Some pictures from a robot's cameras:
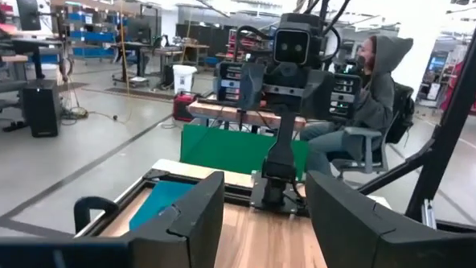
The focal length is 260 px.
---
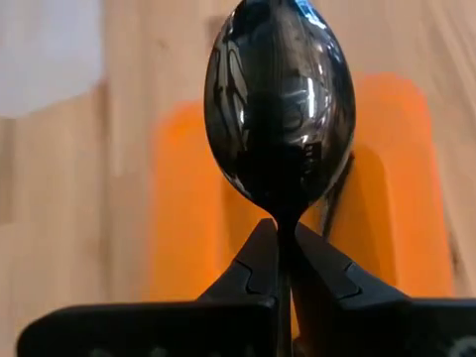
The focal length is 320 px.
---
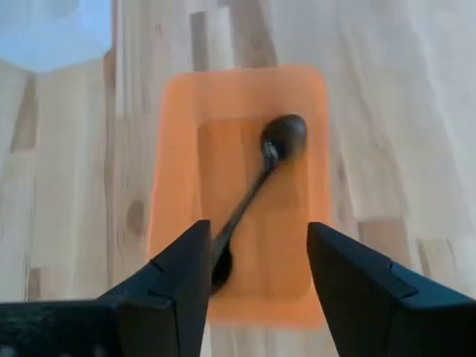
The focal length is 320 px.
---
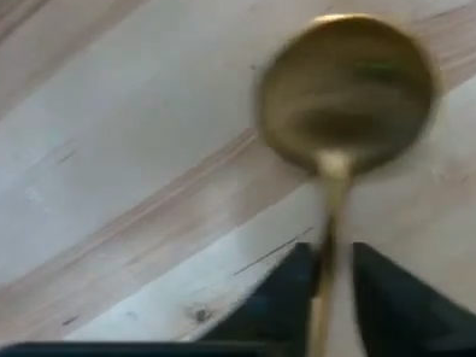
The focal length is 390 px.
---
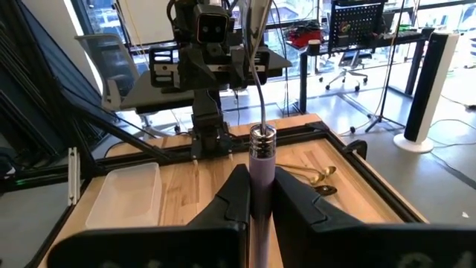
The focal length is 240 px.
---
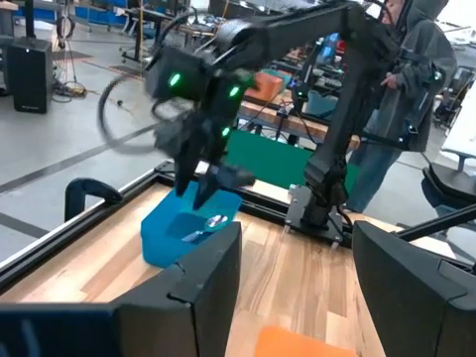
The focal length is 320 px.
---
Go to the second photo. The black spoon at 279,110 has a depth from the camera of 8 cm.
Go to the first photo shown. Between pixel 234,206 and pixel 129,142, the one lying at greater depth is pixel 129,142.
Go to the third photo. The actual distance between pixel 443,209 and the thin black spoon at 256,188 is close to 16 cm.
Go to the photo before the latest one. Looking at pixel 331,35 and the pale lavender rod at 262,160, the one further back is pixel 331,35.
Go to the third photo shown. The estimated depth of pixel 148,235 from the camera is 30 cm.
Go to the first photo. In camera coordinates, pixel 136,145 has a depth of 310 cm.
